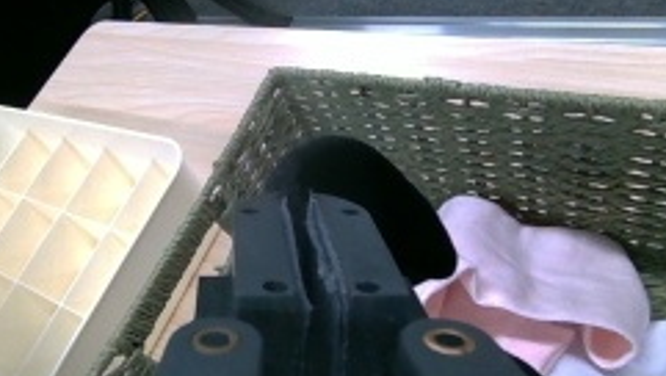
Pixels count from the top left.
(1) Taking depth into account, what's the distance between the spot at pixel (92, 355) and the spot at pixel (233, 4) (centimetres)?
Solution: Best guess: 134.6 cm.
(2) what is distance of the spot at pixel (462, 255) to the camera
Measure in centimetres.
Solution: It's roughly 32.0 cm from the lens.
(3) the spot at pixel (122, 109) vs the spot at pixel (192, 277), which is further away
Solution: the spot at pixel (122, 109)
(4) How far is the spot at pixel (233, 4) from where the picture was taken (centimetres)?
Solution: 156.0 cm.
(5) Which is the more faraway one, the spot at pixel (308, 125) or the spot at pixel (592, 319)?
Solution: I think the spot at pixel (308, 125).
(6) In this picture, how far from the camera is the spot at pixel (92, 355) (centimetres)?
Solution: The spot at pixel (92, 355) sits about 35.3 cm away.
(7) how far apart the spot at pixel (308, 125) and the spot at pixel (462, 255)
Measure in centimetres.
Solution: Somewhere around 12.1 cm.
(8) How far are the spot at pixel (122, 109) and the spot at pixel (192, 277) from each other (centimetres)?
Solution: The distance is about 30.1 cm.
